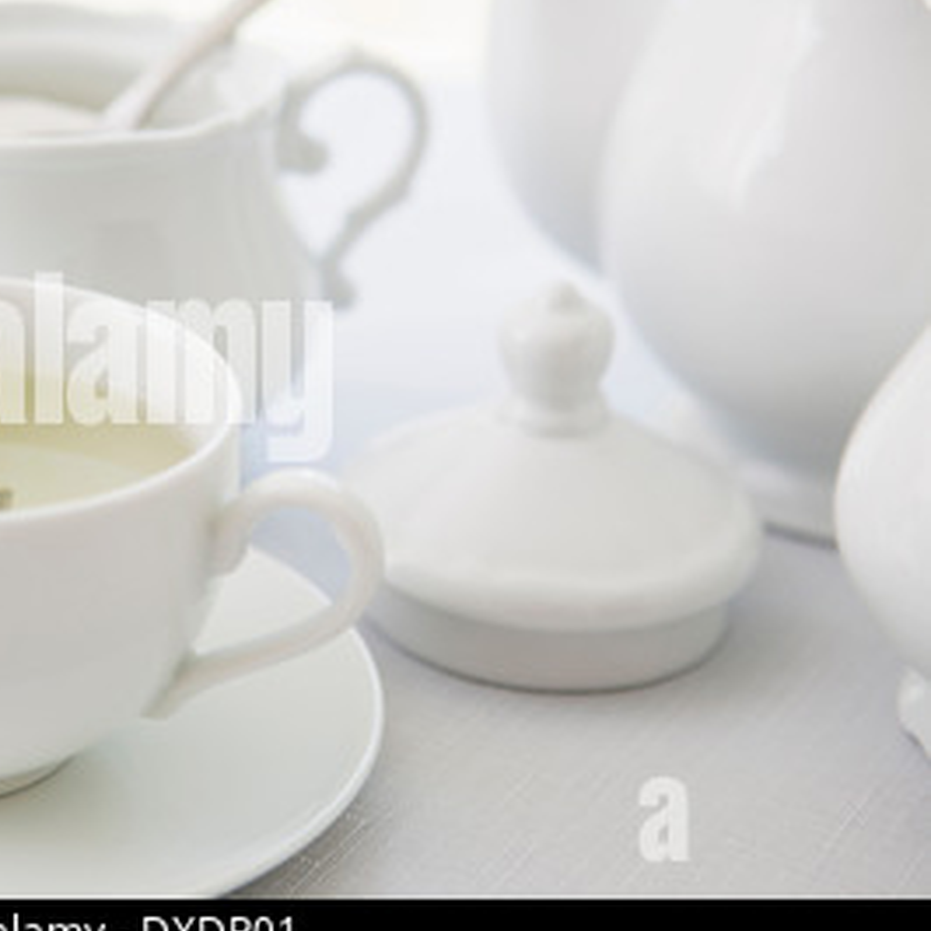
How far should the jaws open to grab the white lid, in mm? Leave out the unit.
73
